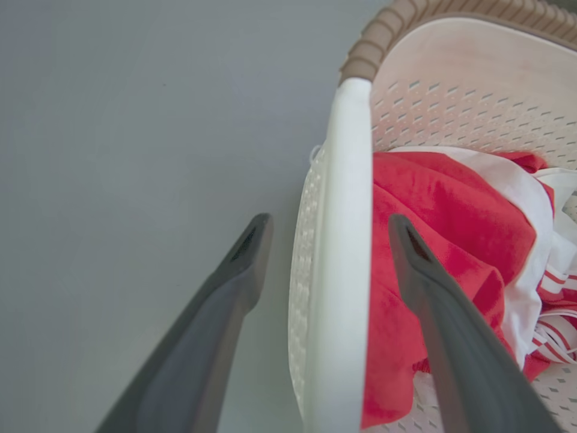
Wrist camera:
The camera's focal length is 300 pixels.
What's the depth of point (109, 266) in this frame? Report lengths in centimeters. Looks like 19.9 cm.
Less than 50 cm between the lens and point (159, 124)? Yes
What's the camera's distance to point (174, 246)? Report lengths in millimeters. Depth: 210 mm.
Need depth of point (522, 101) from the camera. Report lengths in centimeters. I'd say 15.4 cm.
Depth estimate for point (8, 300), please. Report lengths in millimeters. Roughly 184 mm from the viewpoint.
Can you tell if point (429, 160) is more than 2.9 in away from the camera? Yes
